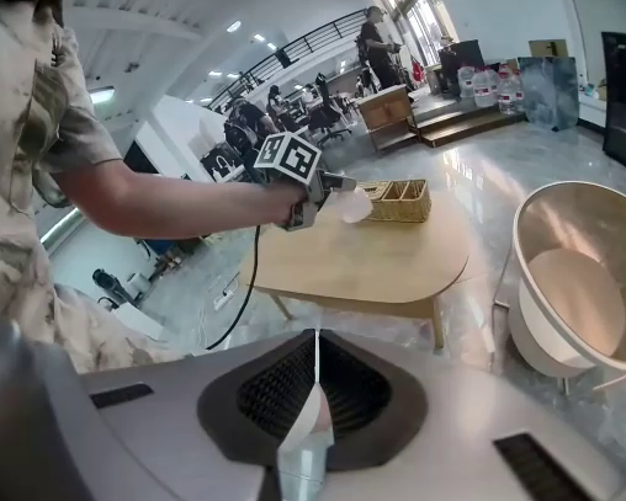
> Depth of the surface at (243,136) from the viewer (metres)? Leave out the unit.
1.99
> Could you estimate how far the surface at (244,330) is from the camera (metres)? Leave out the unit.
1.45
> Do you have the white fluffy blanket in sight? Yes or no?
No.
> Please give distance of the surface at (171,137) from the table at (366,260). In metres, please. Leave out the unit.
4.16
